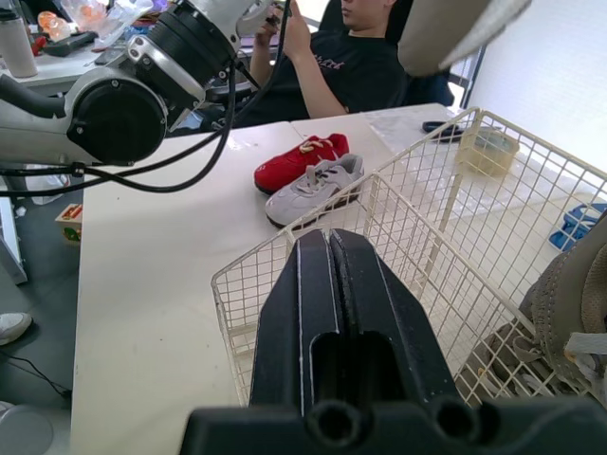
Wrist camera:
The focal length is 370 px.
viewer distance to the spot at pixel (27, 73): 102.7 centimeters.
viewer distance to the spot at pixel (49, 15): 124.1 centimeters.
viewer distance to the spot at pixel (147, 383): 33.6 centimeters.
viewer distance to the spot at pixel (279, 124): 75.3 centimeters.
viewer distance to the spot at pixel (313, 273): 7.3 centimeters.
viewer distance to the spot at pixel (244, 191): 57.4 centimeters.
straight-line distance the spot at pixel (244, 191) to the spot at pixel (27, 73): 89.6 centimeters.
